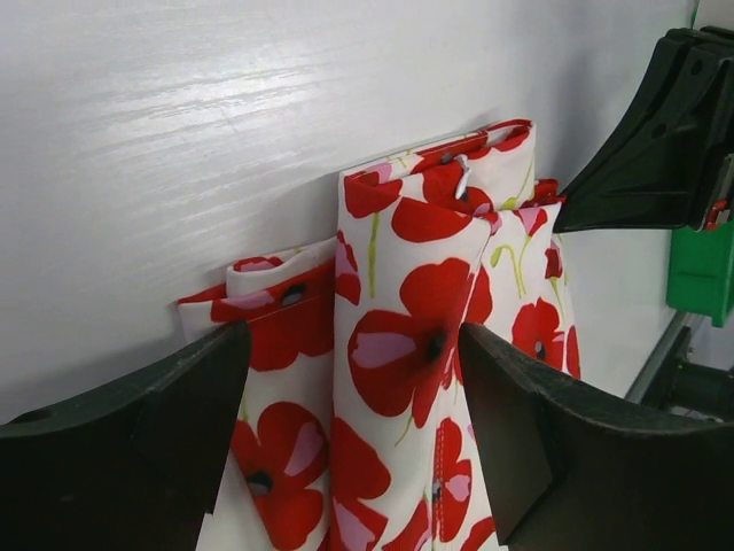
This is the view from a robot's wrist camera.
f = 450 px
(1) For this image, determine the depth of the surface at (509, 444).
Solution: 3.9 in
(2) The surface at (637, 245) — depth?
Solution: 17.9 in
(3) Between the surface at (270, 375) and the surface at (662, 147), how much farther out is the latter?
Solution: 3.9 in
